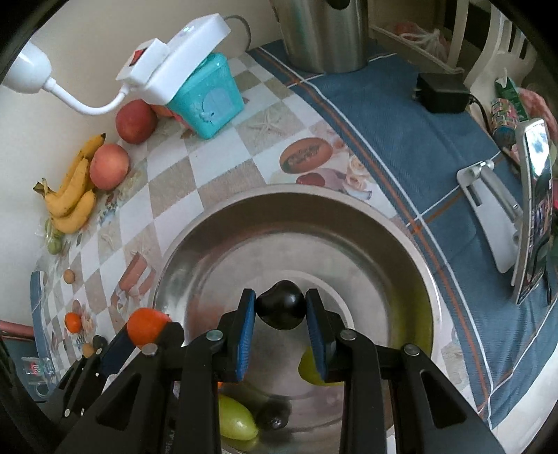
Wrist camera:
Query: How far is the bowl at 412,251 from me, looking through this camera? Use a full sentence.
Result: Seen from the camera, the bowl at 412,251 lies at a depth of 4.8 in.
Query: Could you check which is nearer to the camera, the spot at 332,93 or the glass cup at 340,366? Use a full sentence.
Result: I can't tell, because I don't see any glass cup.
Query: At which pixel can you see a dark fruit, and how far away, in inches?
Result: 280,306, 4.3 in
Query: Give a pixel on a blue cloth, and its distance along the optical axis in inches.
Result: 400,139, 6.9 in
